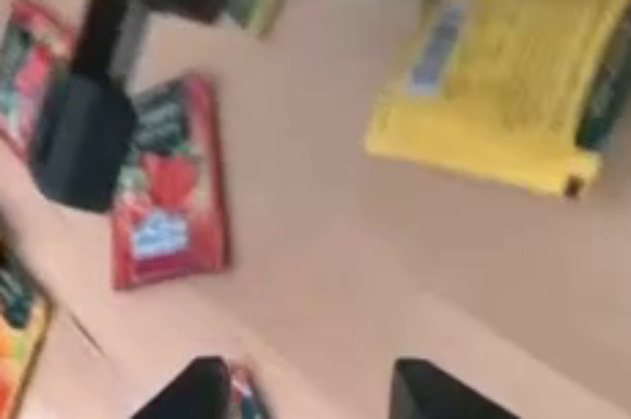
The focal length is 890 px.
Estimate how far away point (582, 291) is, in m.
0.229
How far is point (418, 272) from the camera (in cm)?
26.5
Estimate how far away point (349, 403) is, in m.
0.283
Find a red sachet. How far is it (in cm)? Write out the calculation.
Location: (171, 223)
Opposite edges: (162, 87), (171, 278)
Size in the image = √((171 − 162)² + (278 − 87)²) = 191 px
Actual size ≈ 7.4 cm
Distance from the camera = focal length × actual size ÷ size in the image = 890 × 7.4 ÷ 191 = 34.5 cm
